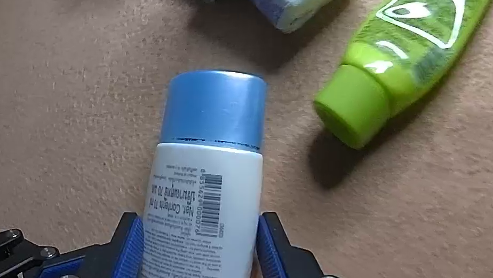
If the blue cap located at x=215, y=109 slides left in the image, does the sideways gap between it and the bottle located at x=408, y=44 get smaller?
no

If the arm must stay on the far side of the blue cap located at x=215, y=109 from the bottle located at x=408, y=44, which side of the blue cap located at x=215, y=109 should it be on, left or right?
left

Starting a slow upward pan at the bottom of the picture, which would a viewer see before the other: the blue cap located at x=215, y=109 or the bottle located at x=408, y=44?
the blue cap

